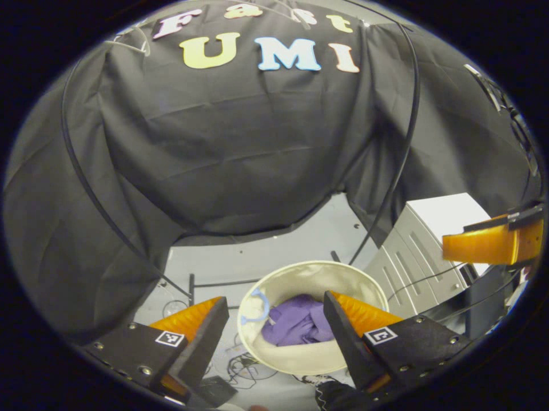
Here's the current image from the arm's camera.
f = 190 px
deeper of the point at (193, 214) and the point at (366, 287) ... The point at (193, 214).
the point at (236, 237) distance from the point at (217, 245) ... 5 inches.
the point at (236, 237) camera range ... 43 inches.
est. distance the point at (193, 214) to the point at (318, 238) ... 30 inches.
